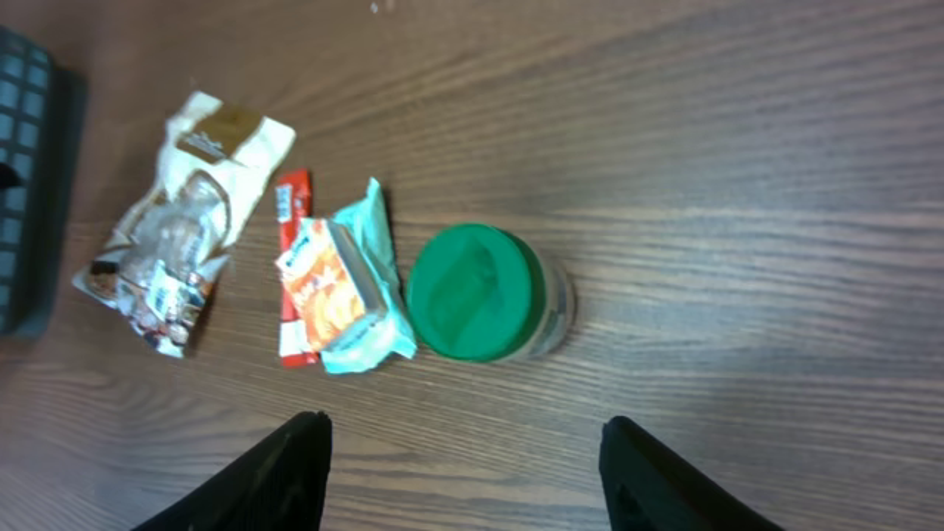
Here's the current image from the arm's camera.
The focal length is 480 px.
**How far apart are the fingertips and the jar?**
0.127 m

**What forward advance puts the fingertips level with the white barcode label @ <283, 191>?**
0.313 m

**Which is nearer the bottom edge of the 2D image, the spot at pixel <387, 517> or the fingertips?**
the spot at pixel <387, 517>

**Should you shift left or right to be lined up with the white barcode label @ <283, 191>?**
left

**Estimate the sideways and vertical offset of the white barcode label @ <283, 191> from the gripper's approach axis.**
0.155 m left, then 0.039 m down

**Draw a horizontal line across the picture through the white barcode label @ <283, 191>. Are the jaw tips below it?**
yes

